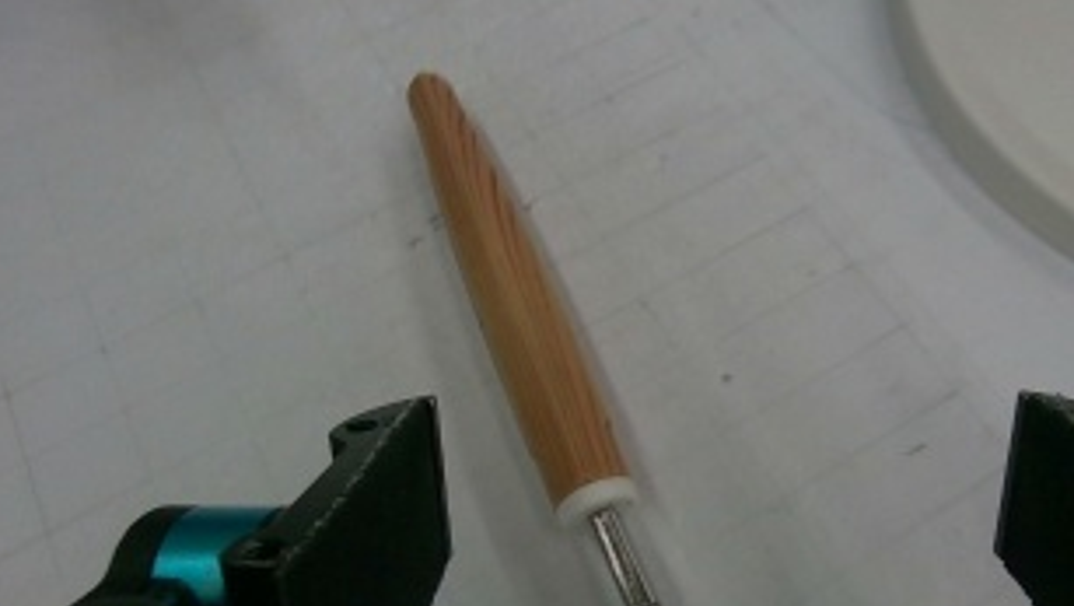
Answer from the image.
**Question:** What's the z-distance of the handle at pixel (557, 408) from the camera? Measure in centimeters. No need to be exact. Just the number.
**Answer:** 15

